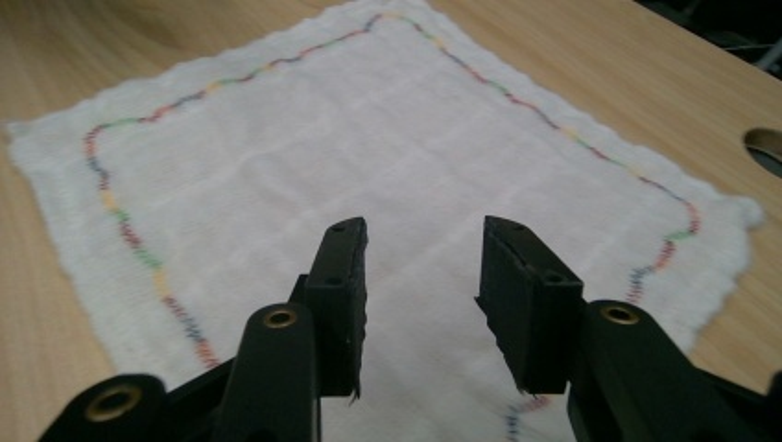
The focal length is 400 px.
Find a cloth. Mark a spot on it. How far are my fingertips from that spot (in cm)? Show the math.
Where the fingertips would meet: at (422, 244), depth ≈ 11.2 cm
Cloth: at (369, 155), depth ≈ 21.4 cm
Forward = object depth − fingertip depth = 21.4 − 11.2 = 10.2 cm
Right of the fingertips ≈ -2.0 cm
Down from the fingertips ≈ -4.1 cm
Total distance = √(forward² + right² + down²) = √(10.2² + (-2.0)² + (-4.1)²) = 11.2 cm
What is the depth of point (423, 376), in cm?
15.2
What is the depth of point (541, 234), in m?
0.20
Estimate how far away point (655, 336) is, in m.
0.06
